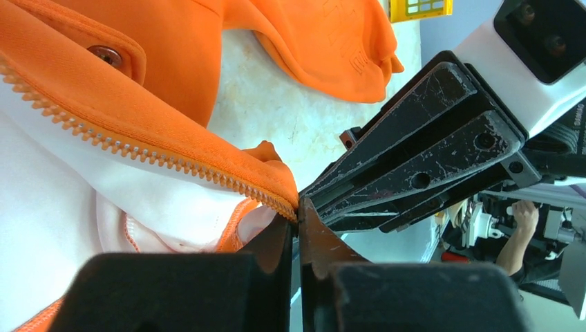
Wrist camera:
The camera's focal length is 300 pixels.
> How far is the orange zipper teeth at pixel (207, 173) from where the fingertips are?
About 2.0 inches straight-line.
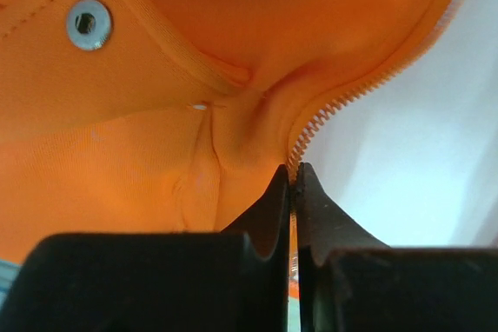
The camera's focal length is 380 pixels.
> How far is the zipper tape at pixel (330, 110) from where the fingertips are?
About 1.1 inches straight-line.
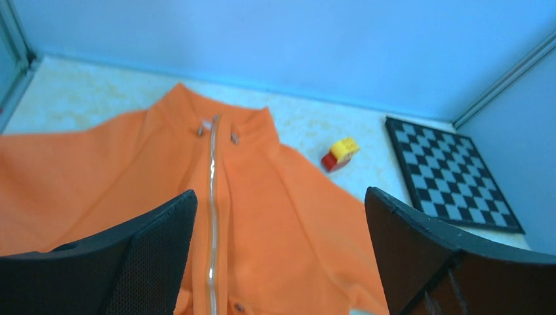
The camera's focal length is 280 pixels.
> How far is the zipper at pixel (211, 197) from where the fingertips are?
About 13.1 inches straight-line.
